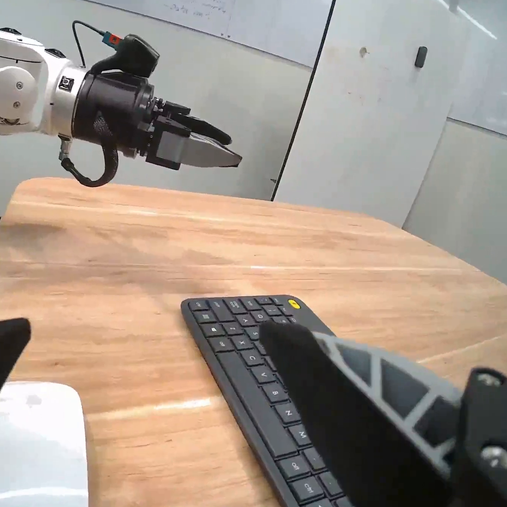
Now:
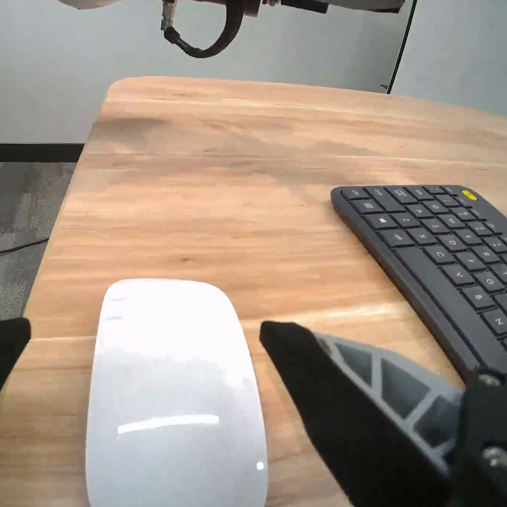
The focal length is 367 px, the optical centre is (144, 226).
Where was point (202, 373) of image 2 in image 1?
[50, 454]
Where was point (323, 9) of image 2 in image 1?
[176, 167]
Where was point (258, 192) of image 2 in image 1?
[125, 301]
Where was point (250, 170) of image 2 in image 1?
[123, 280]
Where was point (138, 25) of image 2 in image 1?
hidden
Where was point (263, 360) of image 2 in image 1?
[101, 444]
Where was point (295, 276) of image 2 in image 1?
[140, 376]
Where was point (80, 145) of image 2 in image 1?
out of view
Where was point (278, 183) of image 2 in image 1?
[144, 292]
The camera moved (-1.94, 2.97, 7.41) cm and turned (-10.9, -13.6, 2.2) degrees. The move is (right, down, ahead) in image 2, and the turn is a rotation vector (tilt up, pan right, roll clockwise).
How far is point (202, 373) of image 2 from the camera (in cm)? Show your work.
In image 1: (50, 454)
Lens distortion: too large to triangulate
Depth by eye ≈ 12.8 cm
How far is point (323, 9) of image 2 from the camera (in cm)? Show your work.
In image 1: (176, 167)
Lens distortion: too large to triangulate
Depth by eye ≈ 23.6 cm
